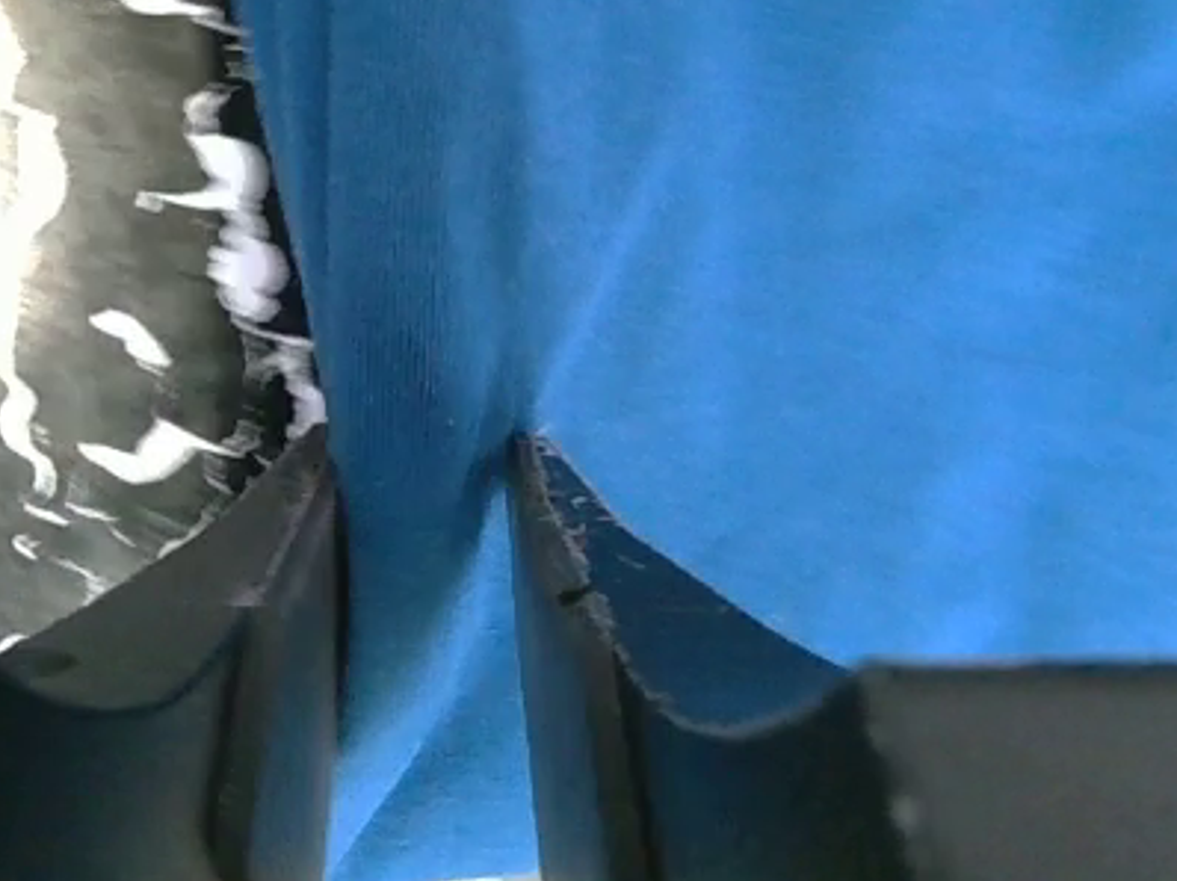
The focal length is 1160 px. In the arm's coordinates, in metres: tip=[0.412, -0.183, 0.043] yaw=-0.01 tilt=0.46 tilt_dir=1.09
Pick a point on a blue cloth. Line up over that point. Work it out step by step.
Blue cloth: at (820, 19)
Spot straight below the gripper: (433, 458)
Gap right in the picture ≈ 0.052 m
Gap up in the picture ≈ 0.052 m
Picture right, in the arm's axes = (cos(yaw), sin(yaw)) = (cos(-0.01), sin(-0.01)) = (1.000, -0.010)
Picture up, in the arm's axes = (-sin(yaw), cos(yaw)) = (0.010, 1.000)
Move = gap right × picture right + gap up × picture up = 0.052 × (1.000, -0.010) + 0.052 × (0.010, 1.000) = (0.053, 0.051) m
New position = tip + move = (0.412, -0.183) + (0.053, 0.051) = (0.465, -0.132) m
Length of the move = √(0.053² + 0.051²) = 0.074 m
Lined up before the move (within 0.02 m)? 0.074 ≥ 0.02, so no
